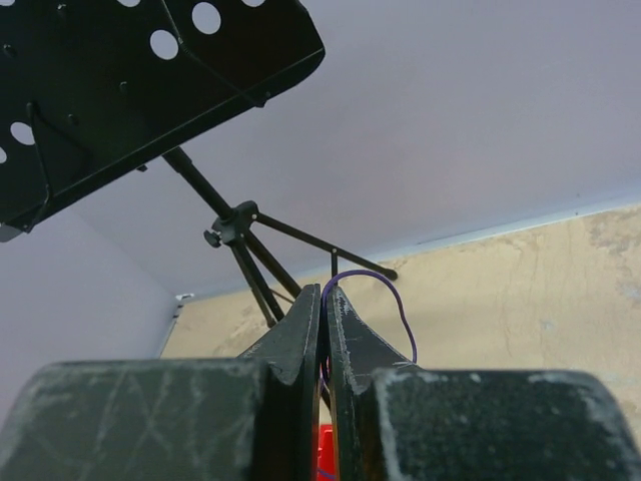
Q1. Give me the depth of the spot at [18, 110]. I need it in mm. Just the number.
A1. 354

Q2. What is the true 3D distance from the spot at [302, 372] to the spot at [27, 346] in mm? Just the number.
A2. 855

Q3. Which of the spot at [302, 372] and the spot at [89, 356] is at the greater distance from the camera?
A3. spot at [89, 356]

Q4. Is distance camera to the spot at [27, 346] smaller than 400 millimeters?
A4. no

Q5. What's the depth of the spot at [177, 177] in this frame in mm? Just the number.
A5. 734

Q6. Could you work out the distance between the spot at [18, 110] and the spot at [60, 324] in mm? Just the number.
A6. 555

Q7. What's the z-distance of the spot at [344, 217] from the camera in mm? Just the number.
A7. 731

